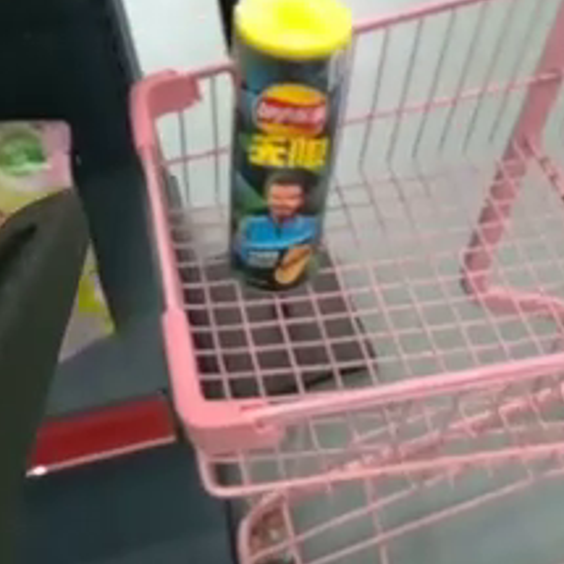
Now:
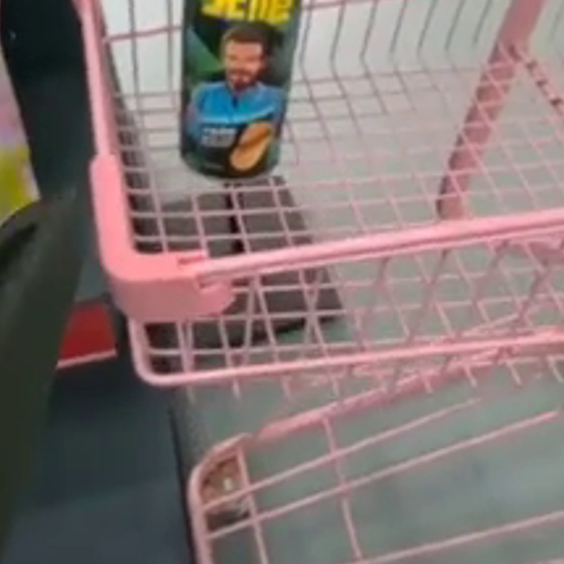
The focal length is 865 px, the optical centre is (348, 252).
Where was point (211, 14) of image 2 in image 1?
[256, 163]
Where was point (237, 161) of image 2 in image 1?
[280, 277]
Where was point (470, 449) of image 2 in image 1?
[500, 497]
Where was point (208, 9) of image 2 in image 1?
[253, 159]
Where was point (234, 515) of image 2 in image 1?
out of view
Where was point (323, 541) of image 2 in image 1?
out of view
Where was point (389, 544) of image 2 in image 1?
out of view
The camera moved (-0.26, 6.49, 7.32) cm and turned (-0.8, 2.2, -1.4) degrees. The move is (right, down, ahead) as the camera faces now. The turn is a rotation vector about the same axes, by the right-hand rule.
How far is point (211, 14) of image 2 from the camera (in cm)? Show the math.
Same point in image 1: (256, 163)
Lens distortion: small
With the camera's turn undone = (256, 163) rotated by (0.8, -2.2, 1.4) degrees = (224, 148)
Disparity in y = 148 - 14 = 134 px
Pixels from centre = 148 - 252 = -104 px
Depth = (focal length × move down - pixels from centre × move ahead) / disparity = (865 × 6.49 - (-104) × 7.32) / 134 = (5613.85 - (-761.28)) / 134 = 6375.13 / 134 = 47.6 cm
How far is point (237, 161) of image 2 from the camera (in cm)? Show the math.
Same point in image 1: (280, 277)
Lens distortion: small
With the camera's turn undone = (280, 277) rotated by (0.8, -2.2, 1.4) degrees = (246, 263)
Disparity in y = 263 - 161 = 102 px
Pixels from centre = 263 - 252 = 11 px
Depth = (focal length × move down - pixels from centre × move ahead) / disparity = (865 × 6.49 - 11 × 7.32) / 102 = (5613.85 - 80.52) / 102 = 5533.33 / 102 = 54.2 cm
